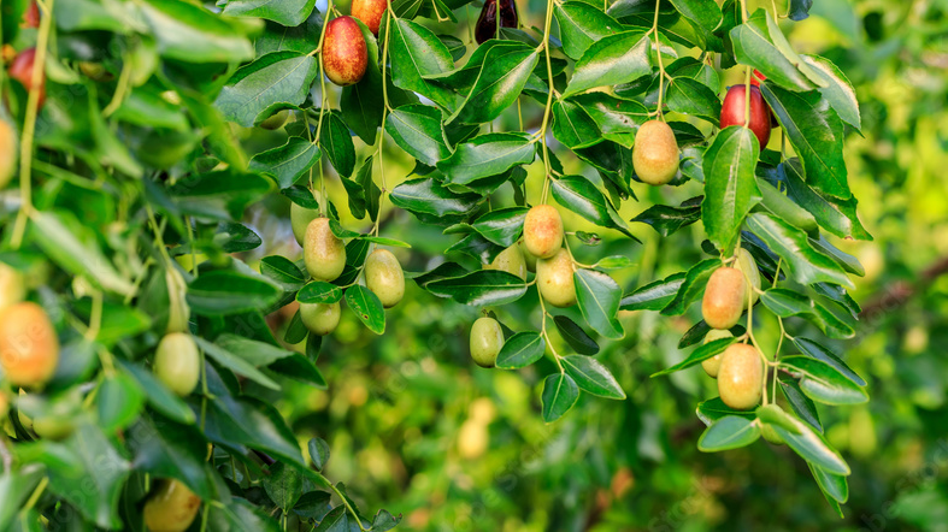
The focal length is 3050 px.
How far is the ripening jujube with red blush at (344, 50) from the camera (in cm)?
117.2
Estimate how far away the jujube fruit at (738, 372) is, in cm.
112.2
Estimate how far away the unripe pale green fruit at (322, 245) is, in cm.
117.1
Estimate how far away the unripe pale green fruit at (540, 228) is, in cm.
115.6
